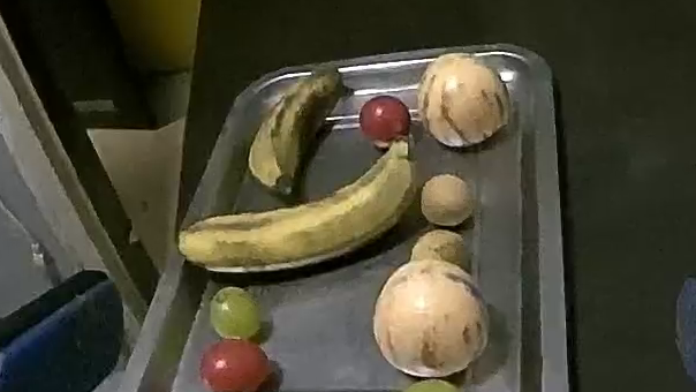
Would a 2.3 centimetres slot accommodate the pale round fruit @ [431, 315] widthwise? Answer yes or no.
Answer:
no
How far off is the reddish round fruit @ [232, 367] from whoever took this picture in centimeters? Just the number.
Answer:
36.7
